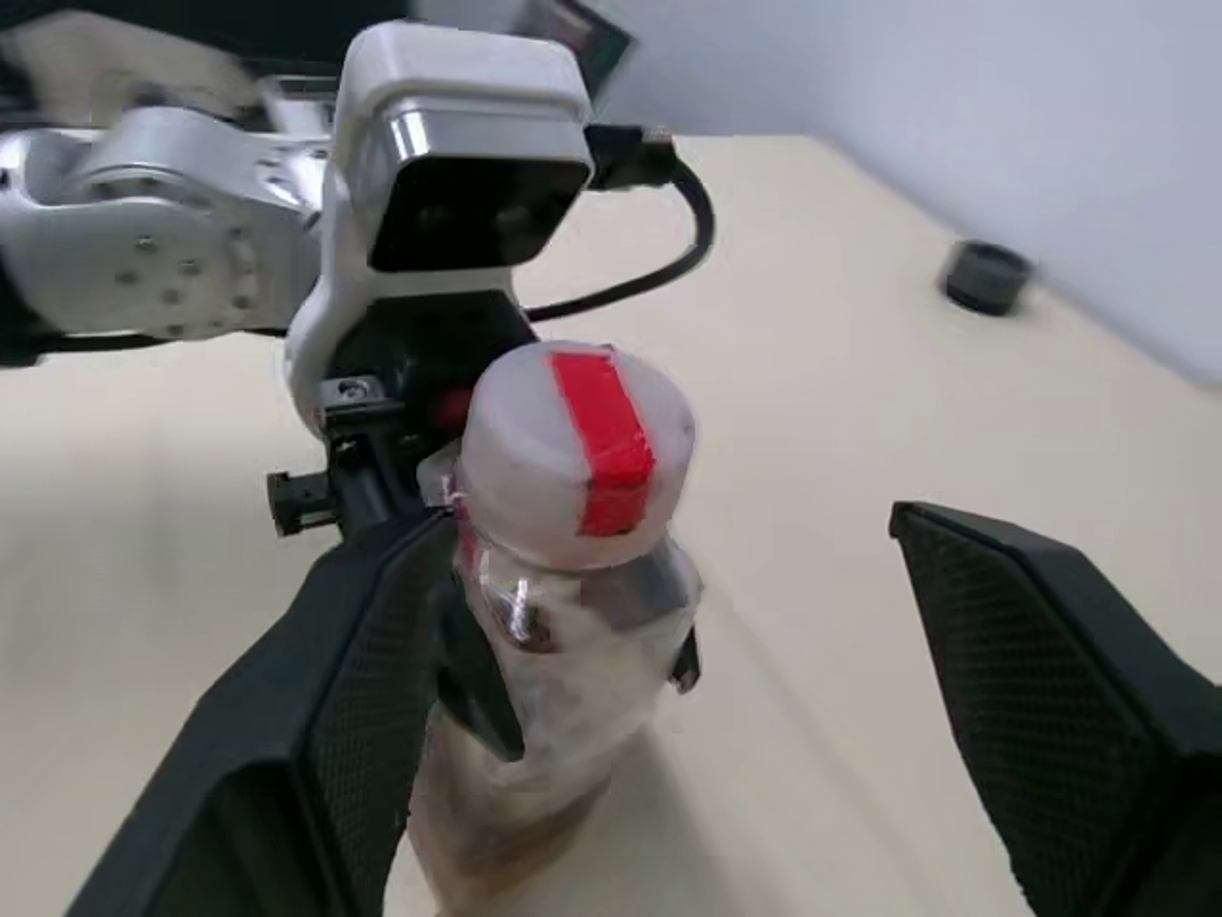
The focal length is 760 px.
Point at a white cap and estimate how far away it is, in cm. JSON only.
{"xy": [579, 440], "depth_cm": 12.7}
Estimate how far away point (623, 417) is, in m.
0.13
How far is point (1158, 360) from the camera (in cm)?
57.3
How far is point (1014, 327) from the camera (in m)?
0.58
